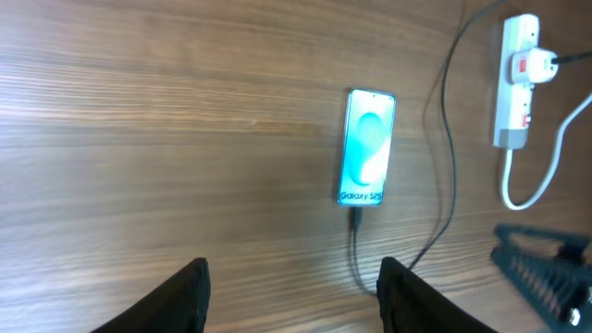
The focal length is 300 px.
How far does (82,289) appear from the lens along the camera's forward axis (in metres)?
0.277

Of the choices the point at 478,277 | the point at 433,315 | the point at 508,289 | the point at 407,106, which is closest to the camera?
the point at 433,315

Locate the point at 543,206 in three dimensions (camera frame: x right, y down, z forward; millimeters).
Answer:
(486, 78, 585)

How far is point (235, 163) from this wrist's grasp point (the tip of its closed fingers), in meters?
0.238

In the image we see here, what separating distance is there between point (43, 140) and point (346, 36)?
1.061ft

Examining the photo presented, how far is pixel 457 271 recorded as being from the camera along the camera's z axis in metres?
0.502

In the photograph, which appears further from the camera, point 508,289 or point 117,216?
point 508,289

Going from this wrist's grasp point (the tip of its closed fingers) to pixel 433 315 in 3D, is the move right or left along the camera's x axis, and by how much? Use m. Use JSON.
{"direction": "right", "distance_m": 0.029}

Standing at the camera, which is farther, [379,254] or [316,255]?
[379,254]

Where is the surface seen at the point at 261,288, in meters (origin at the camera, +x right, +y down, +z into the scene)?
(-0.042, 0.143, 0.353)

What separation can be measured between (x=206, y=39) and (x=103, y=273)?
0.247 meters

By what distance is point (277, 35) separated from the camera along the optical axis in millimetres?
324

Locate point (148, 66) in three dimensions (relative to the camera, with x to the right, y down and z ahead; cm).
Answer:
(-13.8, -9.4, 27.7)

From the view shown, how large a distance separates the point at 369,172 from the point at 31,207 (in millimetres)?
348

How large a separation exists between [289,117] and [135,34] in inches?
6.58

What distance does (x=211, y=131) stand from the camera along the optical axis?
12.11 inches

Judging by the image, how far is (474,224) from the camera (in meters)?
0.503

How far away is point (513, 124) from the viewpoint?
1.552ft

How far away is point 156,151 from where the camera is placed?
288 mm

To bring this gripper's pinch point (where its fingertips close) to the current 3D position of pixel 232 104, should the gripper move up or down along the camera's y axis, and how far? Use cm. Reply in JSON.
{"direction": "up", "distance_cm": 9.9}

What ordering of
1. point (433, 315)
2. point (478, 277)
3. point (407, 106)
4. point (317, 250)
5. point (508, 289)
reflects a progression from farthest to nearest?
point (508, 289) > point (478, 277) > point (407, 106) > point (317, 250) > point (433, 315)

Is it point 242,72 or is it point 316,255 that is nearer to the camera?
point 242,72

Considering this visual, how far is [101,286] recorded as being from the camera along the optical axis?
28.3cm

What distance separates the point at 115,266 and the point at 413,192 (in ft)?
1.247

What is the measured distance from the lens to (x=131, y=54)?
0.270 m

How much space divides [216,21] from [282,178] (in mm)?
176

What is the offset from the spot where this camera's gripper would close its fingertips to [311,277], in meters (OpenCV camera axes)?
(0.019, 0.106, 0.285)
